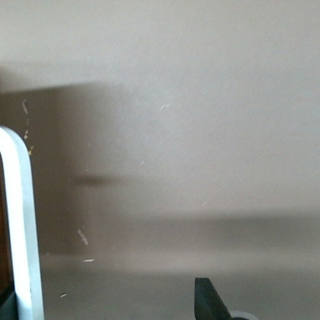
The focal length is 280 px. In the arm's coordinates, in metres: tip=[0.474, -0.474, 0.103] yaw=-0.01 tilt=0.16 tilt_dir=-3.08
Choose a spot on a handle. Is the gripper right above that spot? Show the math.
Handle: at (25, 219)
Going straight down, the gripper lands at: (137, 232)
Gap right in the picture ~ -0.029 m
Gap up in the picture ~ 0.049 m
Picture right, in the arm's axes = (cos(yaw), sin(yaw)) = (cos(-0.01), sin(-0.01)) = (1.000, -0.010)
Picture up, in the arm's axes = (-sin(yaw), cos(yaw)) = (0.010, 1.000)
Move = gap right * picture right + gap up * picture up = -0.029 * (1.000, -0.010) + 0.049 * (0.010, 1.000) = (-0.029, 0.049) m
New position = tip + move = (0.474, -0.474) + (-0.029, 0.049) = (0.445, -0.425) m
Length of the move = sqrt((-0.029)**2 + 0.049**2) = 0.057 m
Lined up (within 0.02 m)? 0.057 >= 0.02, so no
